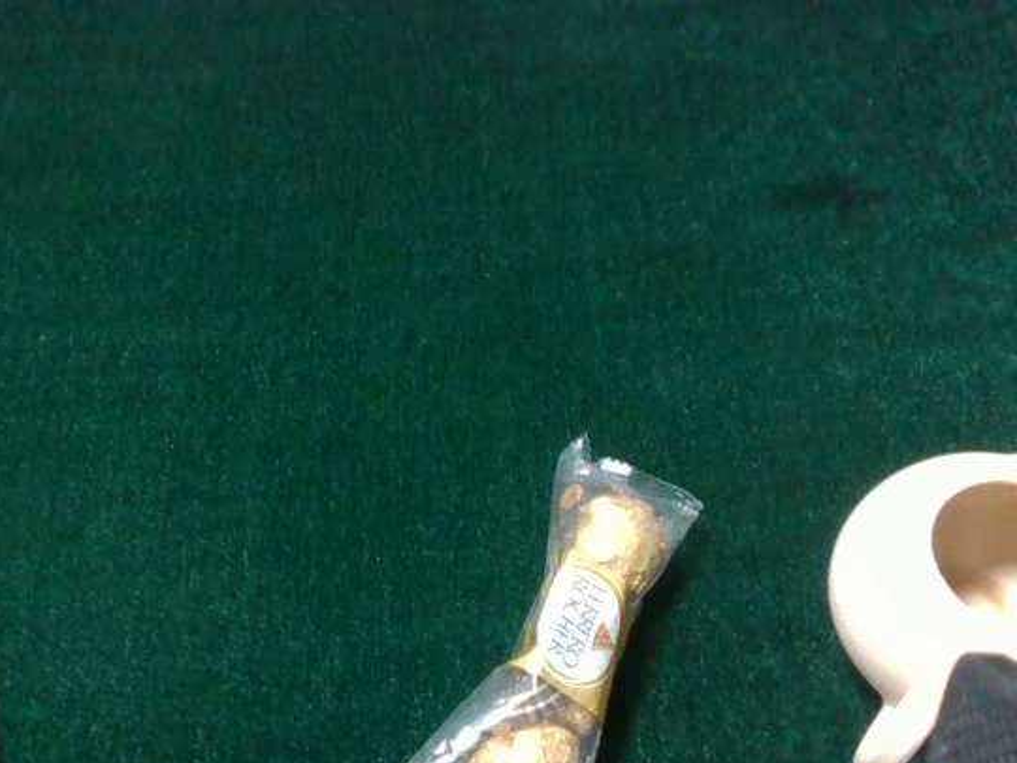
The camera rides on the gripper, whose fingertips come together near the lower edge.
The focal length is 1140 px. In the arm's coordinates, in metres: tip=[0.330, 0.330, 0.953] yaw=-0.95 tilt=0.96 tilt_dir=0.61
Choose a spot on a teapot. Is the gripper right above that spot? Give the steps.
Teapot: pixel (925, 603)
Going straight down, the gripper lands: below the picture
Gap right in the picture ≈ 0.142 m
Gap up in the picture ≈ 0.097 m
Picture right, in the arm's axes = (cos(yaw), sin(yaw)) = (cos(-0.95), sin(-0.95)) = (0.582, -0.813)
Picture up, in the arm's axes = (-sin(yaw), cos(yaw)) = (0.813, 0.582)
Move = gap right × picture right + gap up × picture up = 0.142 × (0.582, -0.813) + 0.097 × (0.813, 0.582) = (0.162, -0.059) m
Goal = tip + move = (0.330, 0.330) + (0.162, -0.059) = (0.492, 0.271) m
Distance to move = √(0.162² + (-0.059)²) = 0.172 m
Lined up (within 0.02 m)? 0.172 ≥ 0.02, so no
